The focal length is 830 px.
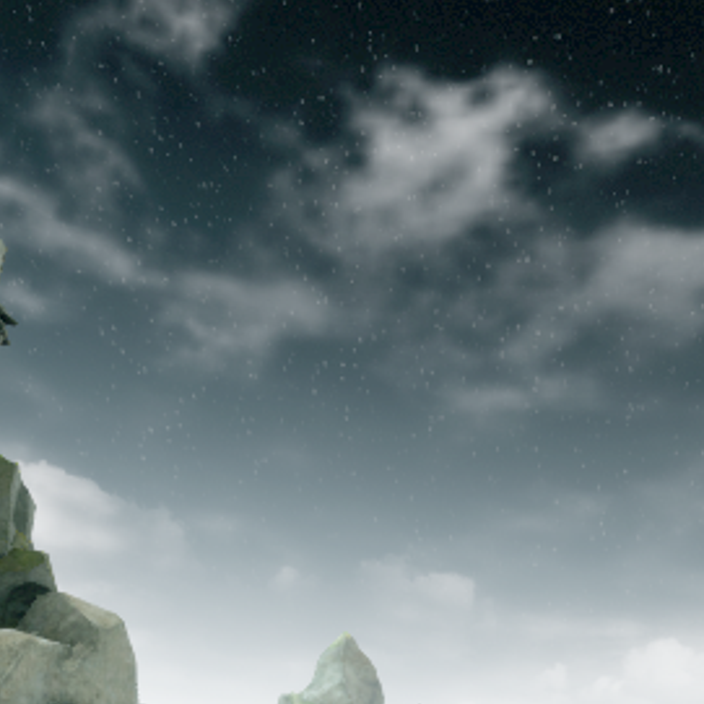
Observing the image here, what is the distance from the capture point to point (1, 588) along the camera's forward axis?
3057 centimetres

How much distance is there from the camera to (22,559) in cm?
3182

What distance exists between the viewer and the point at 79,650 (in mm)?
27903

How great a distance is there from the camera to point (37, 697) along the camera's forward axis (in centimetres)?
2520

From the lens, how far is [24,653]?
2486cm

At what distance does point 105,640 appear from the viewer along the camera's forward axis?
1133 inches
